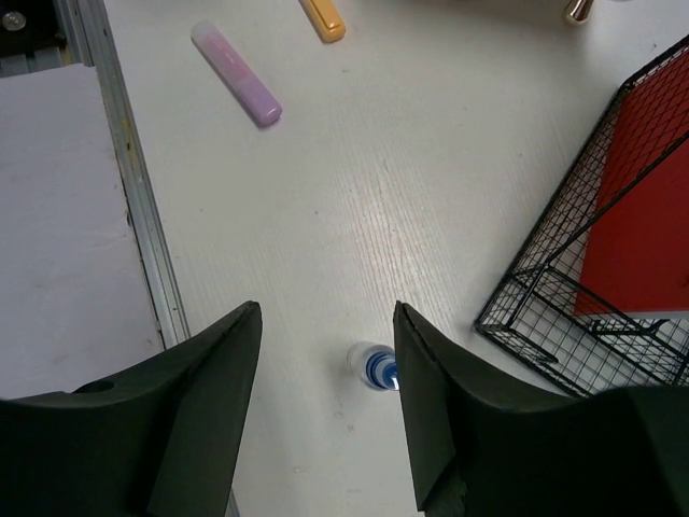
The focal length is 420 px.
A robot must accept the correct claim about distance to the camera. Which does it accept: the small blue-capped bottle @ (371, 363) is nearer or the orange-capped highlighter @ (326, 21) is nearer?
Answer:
the small blue-capped bottle is nearer
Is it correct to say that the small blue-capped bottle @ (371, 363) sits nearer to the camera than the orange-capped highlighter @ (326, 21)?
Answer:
yes
